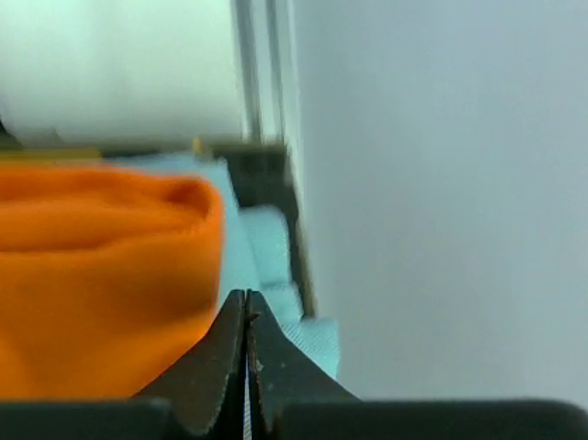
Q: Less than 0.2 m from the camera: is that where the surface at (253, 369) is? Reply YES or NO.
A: YES
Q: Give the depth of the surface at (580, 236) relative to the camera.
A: roughly 22.9 cm
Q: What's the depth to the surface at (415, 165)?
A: roughly 28.1 cm
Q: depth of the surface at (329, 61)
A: roughly 30.8 cm
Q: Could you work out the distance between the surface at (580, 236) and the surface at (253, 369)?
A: roughly 18.3 cm
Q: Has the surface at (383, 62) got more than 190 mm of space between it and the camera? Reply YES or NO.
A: YES
